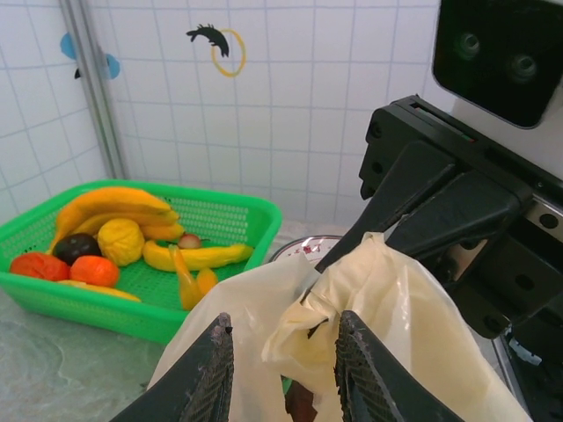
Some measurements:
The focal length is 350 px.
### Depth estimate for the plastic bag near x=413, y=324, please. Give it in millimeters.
101 mm

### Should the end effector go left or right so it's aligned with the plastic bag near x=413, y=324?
Right

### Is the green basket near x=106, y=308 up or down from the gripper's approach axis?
Down

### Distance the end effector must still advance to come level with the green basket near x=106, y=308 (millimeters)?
199 mm

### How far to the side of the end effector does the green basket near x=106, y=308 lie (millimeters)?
183 mm left

